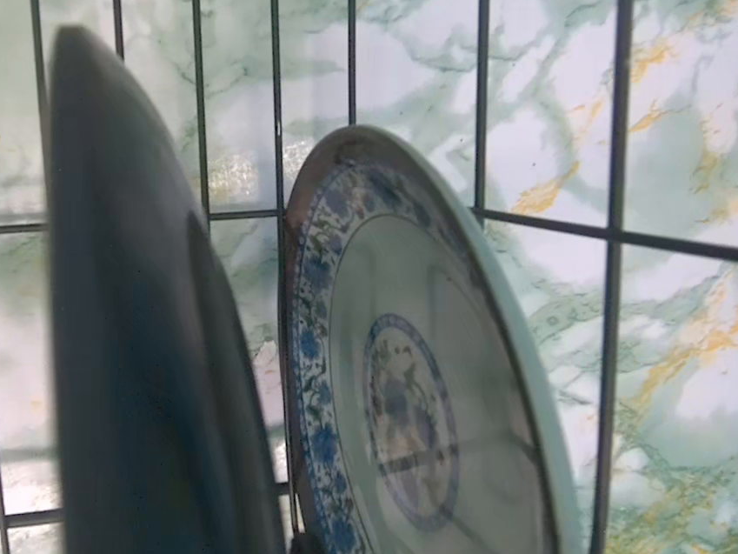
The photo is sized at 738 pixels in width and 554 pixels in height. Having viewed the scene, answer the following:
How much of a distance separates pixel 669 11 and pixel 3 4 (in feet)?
0.875

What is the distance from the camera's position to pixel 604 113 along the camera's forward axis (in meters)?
0.271

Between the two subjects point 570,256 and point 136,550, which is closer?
point 136,550

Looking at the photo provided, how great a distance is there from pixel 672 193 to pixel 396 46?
0.140 m

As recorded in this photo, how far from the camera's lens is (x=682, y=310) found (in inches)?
11.96

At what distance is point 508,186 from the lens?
0.261 metres

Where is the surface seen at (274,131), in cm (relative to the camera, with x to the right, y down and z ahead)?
(-3.7, -5.2, 21.9)

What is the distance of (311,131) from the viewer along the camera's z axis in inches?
8.85

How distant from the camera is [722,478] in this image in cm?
33.0

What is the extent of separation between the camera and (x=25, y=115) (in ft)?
0.603

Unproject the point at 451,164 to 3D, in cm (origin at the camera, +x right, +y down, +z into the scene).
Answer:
(3.1, -4.3, 24.9)

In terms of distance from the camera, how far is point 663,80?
0.279 metres

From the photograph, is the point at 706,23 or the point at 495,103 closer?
the point at 495,103

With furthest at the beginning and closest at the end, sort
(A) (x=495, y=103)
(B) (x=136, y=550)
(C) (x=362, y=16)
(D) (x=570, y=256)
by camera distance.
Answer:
(D) (x=570, y=256)
(A) (x=495, y=103)
(C) (x=362, y=16)
(B) (x=136, y=550)

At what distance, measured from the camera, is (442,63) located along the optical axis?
24.1 cm

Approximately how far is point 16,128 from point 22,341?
74 mm

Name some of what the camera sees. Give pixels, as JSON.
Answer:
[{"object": "blue-patterned plate", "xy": [416, 413]}, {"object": "black plate", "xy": [146, 405]}]

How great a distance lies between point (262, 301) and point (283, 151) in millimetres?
55
